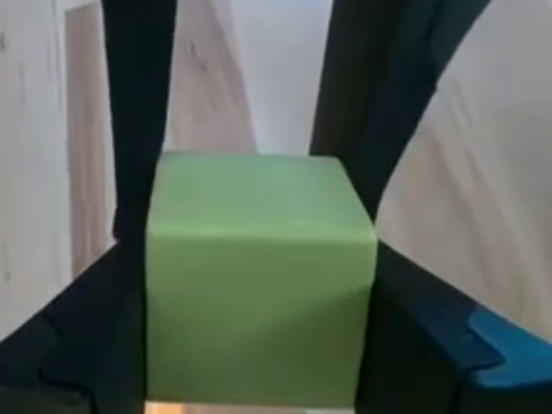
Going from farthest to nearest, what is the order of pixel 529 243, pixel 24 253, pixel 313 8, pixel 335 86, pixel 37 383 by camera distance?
pixel 313 8
pixel 24 253
pixel 529 243
pixel 335 86
pixel 37 383

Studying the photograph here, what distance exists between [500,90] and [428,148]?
38mm

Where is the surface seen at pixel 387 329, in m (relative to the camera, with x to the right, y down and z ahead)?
(0.013, 0.015, 0.081)

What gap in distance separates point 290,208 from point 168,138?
0.20 m

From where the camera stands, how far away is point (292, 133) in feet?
0.89

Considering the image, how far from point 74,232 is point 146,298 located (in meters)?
0.20

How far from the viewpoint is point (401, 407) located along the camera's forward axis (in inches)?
3.10

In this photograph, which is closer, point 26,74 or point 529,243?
point 529,243

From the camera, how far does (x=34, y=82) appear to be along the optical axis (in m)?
0.30

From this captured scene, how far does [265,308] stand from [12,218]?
22.2cm

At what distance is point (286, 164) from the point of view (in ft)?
0.35

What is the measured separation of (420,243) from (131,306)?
0.18 metres

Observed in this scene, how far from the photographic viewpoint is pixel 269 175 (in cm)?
10.2

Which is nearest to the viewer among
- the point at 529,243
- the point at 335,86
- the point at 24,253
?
the point at 335,86

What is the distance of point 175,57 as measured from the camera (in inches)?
11.53

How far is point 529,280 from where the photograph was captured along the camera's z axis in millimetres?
240

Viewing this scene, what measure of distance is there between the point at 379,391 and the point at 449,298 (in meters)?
0.01

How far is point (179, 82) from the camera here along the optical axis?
0.29 m

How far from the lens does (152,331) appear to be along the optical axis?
0.292 feet

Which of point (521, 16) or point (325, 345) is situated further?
point (521, 16)

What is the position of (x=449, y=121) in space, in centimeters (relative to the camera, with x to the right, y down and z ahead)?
(6.8, -3.5, 26.3)

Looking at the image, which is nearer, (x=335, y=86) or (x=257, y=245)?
(x=257, y=245)

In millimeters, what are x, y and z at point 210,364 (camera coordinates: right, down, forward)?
(-10, 22, 91)
